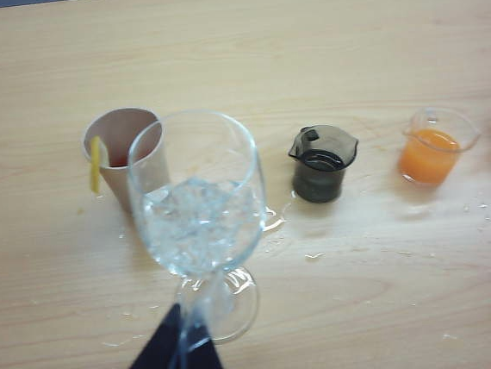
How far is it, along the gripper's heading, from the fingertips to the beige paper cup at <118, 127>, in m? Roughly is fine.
About 0.29 m.
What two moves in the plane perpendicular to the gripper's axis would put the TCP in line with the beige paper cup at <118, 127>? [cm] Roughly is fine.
Left by 10 cm / down by 8 cm.
